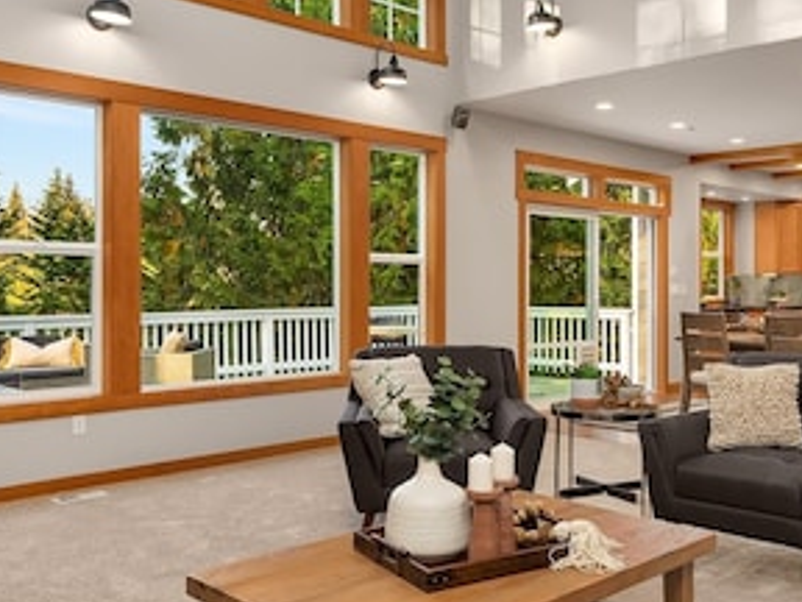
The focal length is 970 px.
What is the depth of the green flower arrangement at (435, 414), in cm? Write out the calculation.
Edges: (407, 443), (485, 380)
Physical size ≈ 27.5 cm
Size in pixels = √((485 − 407)² + (443 − 380)²) = 100 px
Depth = focal length × physical size / size in pixels = 970 × 27.5 / 100 = 266.8 cm
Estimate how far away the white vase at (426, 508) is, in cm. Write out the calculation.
Edges: (426, 458), (426, 560)
Physical size ≈ 26.8 cm
Size in pixels = 560 − 458 = 102 px
Depth = focal length × physical size / size in pixels = 970 × 26.8 / 102 = 254.9 cm
